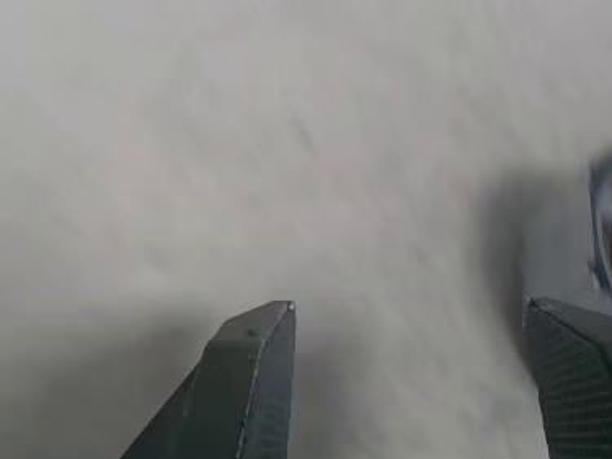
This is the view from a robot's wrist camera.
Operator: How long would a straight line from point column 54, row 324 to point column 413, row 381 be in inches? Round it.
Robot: 3
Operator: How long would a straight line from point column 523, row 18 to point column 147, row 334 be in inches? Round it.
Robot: 8
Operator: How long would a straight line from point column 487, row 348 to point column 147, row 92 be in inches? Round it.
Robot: 4
